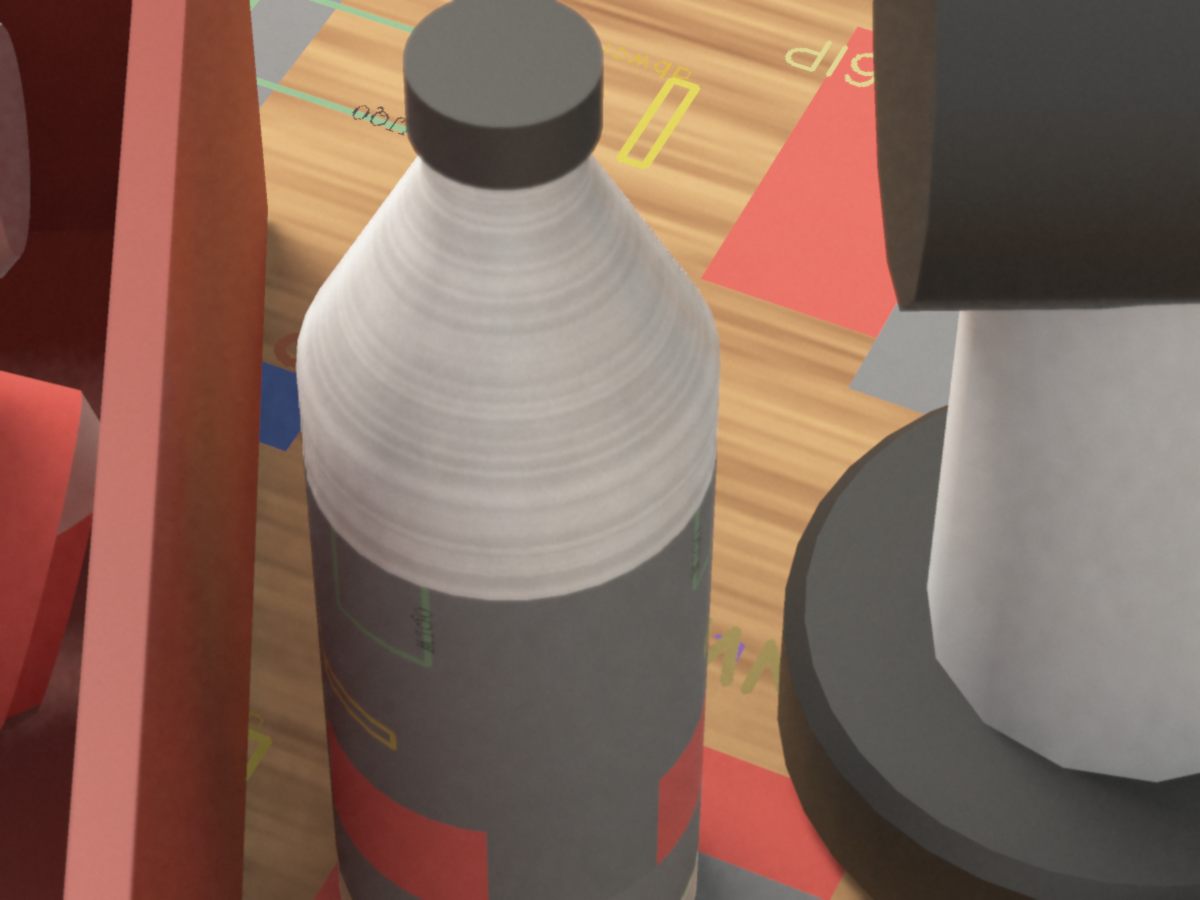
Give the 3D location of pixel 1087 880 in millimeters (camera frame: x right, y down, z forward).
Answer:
(89, 78, 658)

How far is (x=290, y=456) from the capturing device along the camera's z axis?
77.1 centimetres

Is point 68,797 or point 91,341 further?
point 91,341

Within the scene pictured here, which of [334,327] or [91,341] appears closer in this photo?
[334,327]

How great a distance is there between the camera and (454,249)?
0.55 m

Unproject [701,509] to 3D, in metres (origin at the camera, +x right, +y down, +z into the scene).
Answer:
(0.017, 0.010, 0.596)

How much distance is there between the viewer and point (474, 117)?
531 mm

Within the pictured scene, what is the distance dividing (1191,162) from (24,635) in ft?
0.75

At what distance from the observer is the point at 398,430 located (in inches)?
22.24

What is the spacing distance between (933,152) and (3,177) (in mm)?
224

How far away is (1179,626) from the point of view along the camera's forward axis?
63.8cm

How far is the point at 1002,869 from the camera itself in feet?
2.17

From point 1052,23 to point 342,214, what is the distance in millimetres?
316

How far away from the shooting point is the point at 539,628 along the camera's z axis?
23.12 inches

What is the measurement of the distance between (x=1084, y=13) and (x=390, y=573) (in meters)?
0.14

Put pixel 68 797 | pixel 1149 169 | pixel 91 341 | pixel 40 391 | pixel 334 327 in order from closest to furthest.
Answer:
pixel 1149 169, pixel 334 327, pixel 40 391, pixel 68 797, pixel 91 341

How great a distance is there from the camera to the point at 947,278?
21.99 inches

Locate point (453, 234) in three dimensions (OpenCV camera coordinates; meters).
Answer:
(-0.022, -0.033, 0.550)

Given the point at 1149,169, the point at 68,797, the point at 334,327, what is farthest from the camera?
the point at 68,797

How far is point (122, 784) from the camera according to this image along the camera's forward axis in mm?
501

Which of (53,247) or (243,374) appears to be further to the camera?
(53,247)

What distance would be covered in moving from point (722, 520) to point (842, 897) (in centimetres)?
9.7

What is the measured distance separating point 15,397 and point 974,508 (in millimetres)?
174
